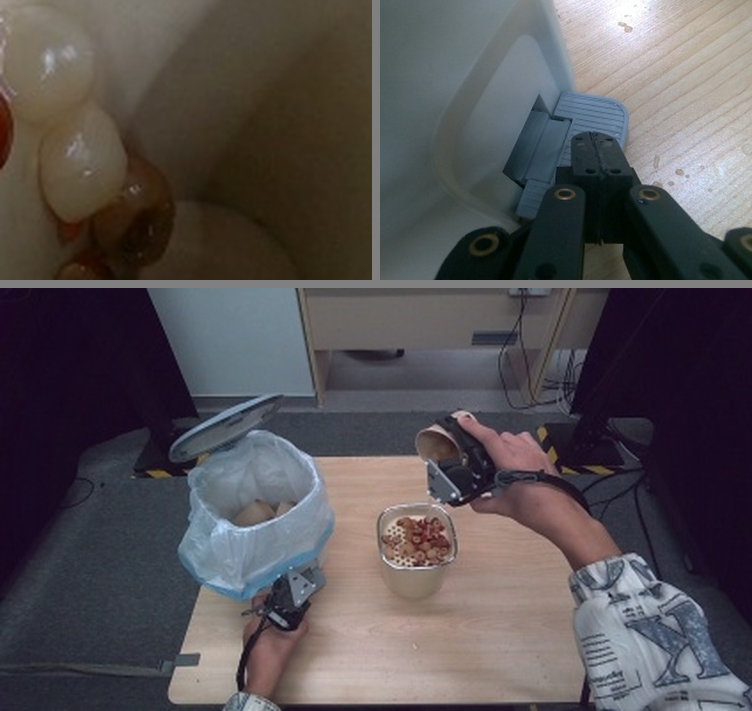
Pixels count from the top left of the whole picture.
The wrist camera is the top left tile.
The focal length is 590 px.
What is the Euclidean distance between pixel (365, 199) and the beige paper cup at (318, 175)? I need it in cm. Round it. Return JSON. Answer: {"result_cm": 2}
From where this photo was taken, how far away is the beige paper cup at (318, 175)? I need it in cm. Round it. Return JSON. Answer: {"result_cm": 13}
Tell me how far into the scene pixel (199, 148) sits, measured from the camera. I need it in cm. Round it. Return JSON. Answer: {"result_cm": 15}
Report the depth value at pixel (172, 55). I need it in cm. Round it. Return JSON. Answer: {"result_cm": 12}
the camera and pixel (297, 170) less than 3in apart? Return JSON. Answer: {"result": false}
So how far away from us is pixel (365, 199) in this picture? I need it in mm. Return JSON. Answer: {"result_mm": 108}
